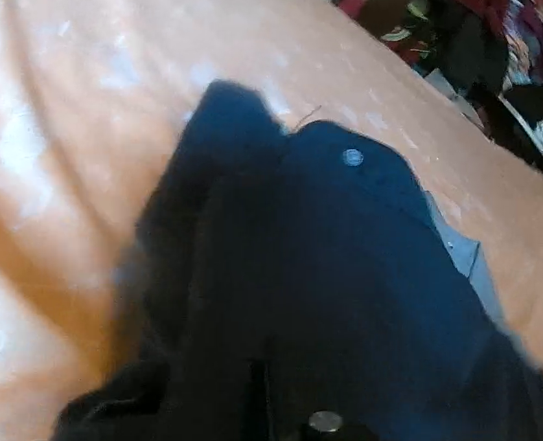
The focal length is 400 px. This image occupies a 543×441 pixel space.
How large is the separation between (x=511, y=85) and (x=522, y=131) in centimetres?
22.8

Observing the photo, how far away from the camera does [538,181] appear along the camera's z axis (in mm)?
1130

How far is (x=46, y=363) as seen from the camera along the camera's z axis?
11.3cm

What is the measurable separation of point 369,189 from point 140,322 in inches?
6.90

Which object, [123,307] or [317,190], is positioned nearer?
[123,307]

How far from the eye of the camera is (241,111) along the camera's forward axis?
256 mm

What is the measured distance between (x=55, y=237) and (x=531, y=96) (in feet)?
5.786

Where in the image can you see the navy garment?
(359, 253)

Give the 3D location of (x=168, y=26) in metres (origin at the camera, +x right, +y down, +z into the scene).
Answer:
(-0.083, -0.162, 0.294)

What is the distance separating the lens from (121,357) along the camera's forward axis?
13.3 cm

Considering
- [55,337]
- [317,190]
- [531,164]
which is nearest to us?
[55,337]

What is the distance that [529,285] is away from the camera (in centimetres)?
55.0

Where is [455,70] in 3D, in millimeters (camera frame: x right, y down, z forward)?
(713, -585, 1346)

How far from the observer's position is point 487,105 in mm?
1404

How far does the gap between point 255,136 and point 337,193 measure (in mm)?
62

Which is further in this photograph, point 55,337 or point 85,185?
point 85,185

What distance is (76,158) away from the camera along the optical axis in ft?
0.557

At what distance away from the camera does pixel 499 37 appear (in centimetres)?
130.9
